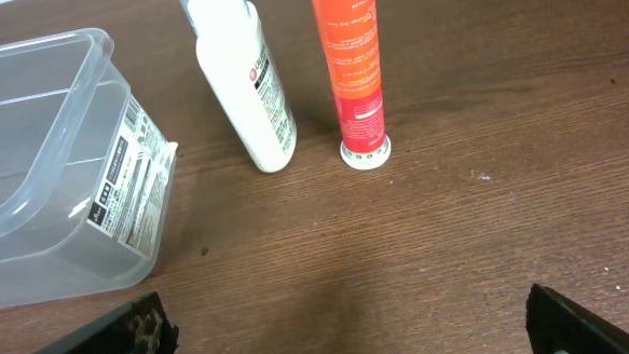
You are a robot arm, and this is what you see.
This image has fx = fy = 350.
Which way sideways should the white cap at [216, 8] move so that it sits halfway across the photo horizontally? Format: JSON
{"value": "right"}
Which lateral direction should the end effector move to get clear of the white bottle? Format: JSON
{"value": "right"}
The tube stays put; if you carried the white cap at [216, 8] there, would you move it right or left across the image? Format: JSON
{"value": "right"}
After a forward step of 20cm, would the gripper's fingertips sit short of the white bottle? Format: JSON
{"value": false}
